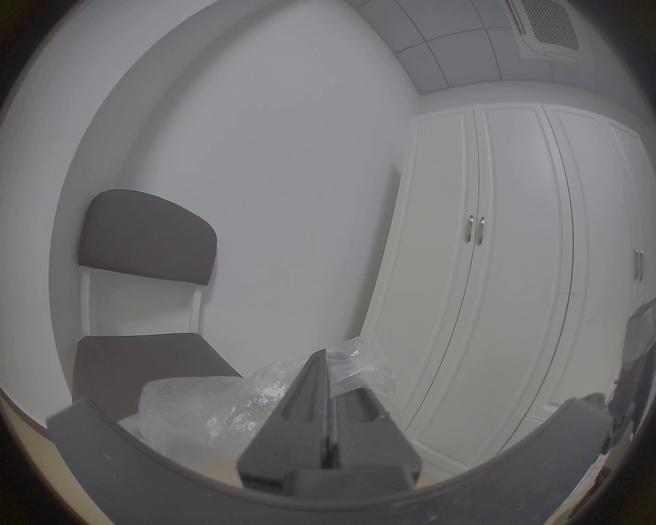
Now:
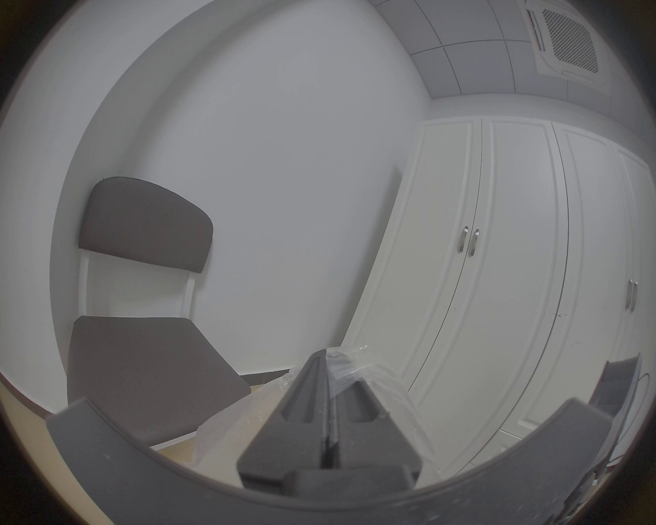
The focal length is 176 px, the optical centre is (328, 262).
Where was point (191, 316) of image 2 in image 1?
[199, 330]
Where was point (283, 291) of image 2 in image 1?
[292, 298]
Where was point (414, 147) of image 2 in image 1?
[410, 142]
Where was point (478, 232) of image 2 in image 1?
[483, 220]
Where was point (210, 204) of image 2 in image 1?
[212, 213]
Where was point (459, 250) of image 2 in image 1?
[467, 240]
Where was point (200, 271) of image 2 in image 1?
[206, 283]
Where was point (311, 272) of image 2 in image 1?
[319, 277]
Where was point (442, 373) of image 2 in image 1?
[462, 366]
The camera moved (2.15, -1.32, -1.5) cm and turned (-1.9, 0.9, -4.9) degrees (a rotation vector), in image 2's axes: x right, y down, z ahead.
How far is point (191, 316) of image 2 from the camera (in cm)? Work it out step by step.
In image 1: (199, 330)
Lens distortion: too large to triangulate
Depth ~ 54.9 cm
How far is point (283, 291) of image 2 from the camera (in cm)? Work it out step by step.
In image 1: (292, 298)
Lens distortion: small
Without the rotation = (292, 298) rotated by (1.9, -0.9, 4.9) degrees = (287, 289)
Parallax in x = 287 - 283 = 4 px, too small to triangulate
Depth ~ 80.5 cm
